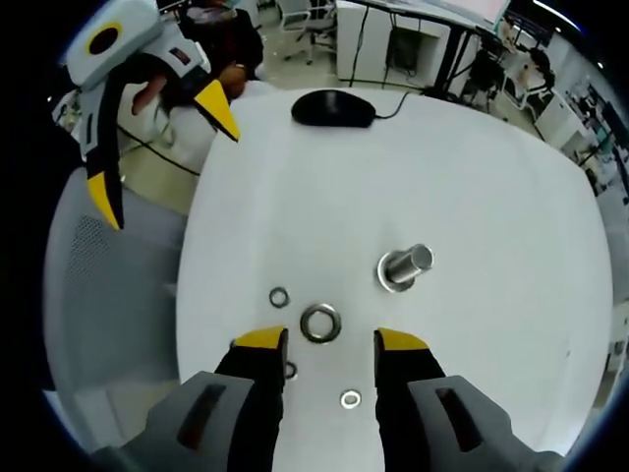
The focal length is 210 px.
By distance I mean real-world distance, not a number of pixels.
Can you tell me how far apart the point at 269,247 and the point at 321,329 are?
3.51 inches

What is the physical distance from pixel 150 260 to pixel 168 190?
1.260m

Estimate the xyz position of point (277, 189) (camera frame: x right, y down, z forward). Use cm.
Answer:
(-4.7, -5.5, 21.3)

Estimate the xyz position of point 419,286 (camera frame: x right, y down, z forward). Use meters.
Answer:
(0.089, 0.042, 0.174)

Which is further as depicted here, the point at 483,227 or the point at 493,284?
the point at 483,227

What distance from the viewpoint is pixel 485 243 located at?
18.3 centimetres

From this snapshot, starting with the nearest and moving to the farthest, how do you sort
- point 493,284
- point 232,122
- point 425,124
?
point 232,122 < point 493,284 < point 425,124

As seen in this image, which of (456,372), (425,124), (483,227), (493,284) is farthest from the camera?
(425,124)

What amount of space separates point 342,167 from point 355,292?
0.432 feet

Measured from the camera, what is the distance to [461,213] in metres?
0.195

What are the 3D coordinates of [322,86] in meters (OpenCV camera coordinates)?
(0.006, -1.292, 1.400)

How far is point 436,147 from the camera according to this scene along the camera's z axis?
226mm

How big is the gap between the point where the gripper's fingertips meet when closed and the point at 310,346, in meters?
0.049

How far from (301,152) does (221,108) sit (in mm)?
128

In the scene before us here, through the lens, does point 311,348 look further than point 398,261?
Yes

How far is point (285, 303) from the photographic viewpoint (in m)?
0.174

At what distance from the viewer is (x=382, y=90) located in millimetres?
268

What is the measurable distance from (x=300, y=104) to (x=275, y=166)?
0.310 feet

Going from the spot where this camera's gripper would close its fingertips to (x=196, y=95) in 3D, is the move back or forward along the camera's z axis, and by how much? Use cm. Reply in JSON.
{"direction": "back", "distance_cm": 3.2}

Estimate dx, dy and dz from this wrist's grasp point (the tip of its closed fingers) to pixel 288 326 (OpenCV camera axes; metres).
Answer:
(-0.033, 0.013, 0.044)

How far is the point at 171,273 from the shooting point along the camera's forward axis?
0.195m

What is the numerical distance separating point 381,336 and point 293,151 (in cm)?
21.4

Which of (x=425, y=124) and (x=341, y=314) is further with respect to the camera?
(x=425, y=124)

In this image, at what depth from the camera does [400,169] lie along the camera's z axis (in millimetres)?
215

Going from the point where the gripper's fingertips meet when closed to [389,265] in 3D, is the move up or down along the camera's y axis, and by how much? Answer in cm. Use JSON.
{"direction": "up", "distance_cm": 4.2}

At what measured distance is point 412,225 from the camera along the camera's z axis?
0.634 feet

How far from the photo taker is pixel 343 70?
1.333 metres
